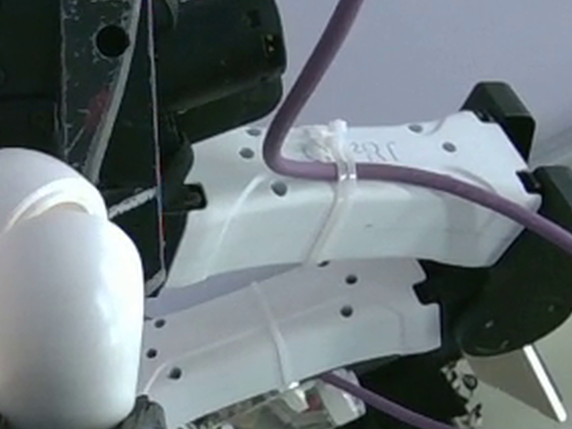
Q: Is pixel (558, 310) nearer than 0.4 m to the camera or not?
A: No.
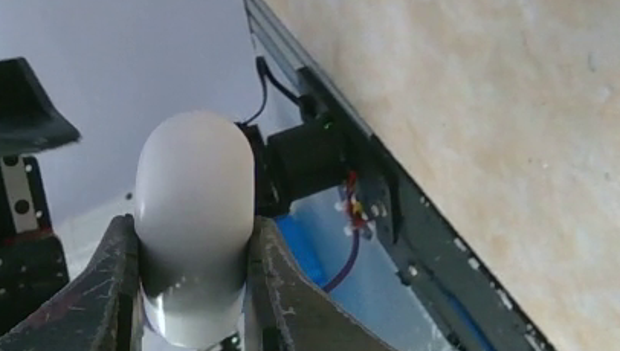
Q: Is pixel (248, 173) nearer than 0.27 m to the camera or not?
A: Yes.
